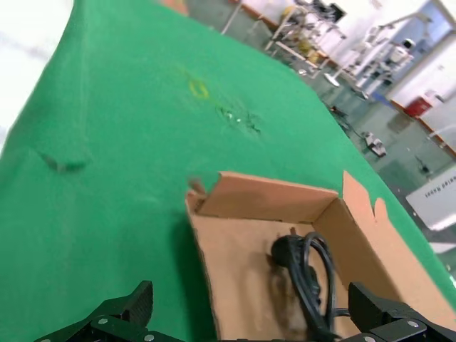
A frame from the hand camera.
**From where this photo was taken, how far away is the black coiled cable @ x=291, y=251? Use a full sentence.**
As far as I can tell, the black coiled cable @ x=291, y=251 is 0.250 meters from the camera.

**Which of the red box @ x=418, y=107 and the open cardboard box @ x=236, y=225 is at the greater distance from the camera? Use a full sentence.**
Of the red box @ x=418, y=107 and the open cardboard box @ x=236, y=225, the more distant from the viewpoint is the red box.

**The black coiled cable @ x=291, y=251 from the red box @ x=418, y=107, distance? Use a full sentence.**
The red box @ x=418, y=107 lies at a distance from the black coiled cable @ x=291, y=251 of about 6.866 meters.

